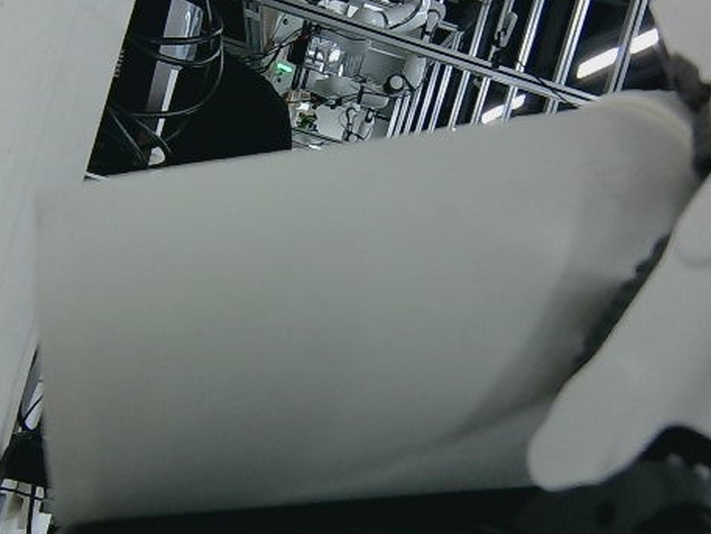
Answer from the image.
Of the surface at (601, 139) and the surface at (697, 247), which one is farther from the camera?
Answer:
surface at (601, 139)
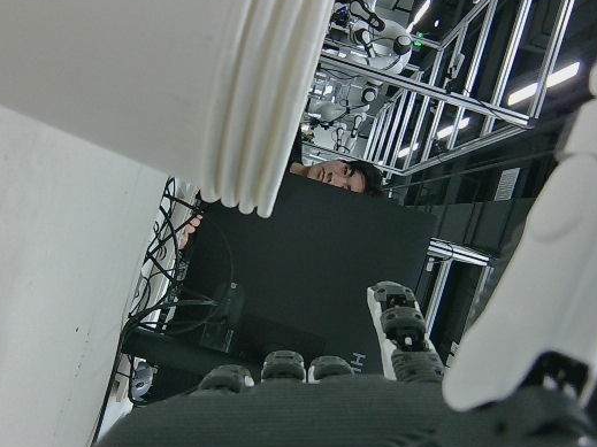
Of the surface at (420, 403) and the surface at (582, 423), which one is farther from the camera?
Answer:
surface at (420, 403)
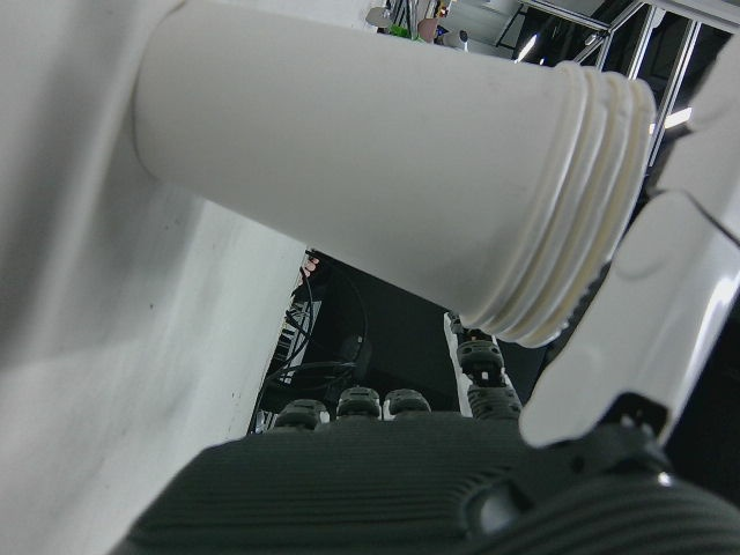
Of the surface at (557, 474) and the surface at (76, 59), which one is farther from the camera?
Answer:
surface at (76, 59)
